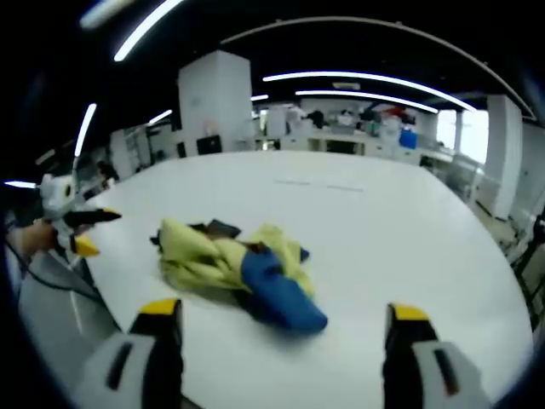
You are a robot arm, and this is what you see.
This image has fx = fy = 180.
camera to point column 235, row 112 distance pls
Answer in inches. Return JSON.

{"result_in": 106.8}

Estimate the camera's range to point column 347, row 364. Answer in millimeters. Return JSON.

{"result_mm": 128}

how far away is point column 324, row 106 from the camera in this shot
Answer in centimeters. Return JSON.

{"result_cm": 553.0}

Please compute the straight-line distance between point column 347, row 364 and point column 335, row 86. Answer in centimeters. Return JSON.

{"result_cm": 697.1}

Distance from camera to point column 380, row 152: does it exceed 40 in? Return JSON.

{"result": true}

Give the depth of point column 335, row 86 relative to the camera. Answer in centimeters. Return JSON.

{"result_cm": 478.9}

